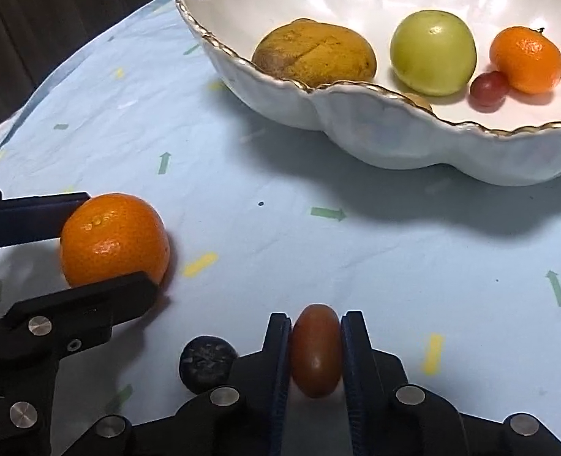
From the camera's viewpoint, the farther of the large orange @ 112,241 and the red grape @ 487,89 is the red grape.
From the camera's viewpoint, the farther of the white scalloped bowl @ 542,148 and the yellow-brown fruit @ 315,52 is the yellow-brown fruit.
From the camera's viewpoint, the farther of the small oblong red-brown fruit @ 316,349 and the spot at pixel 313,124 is the spot at pixel 313,124.
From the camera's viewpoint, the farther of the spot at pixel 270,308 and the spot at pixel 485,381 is the spot at pixel 270,308.
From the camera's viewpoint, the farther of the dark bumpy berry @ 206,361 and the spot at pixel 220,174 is the spot at pixel 220,174.
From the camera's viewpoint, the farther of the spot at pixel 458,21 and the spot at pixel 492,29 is the spot at pixel 492,29.
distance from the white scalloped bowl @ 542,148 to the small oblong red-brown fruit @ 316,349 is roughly 9.2 centimeters
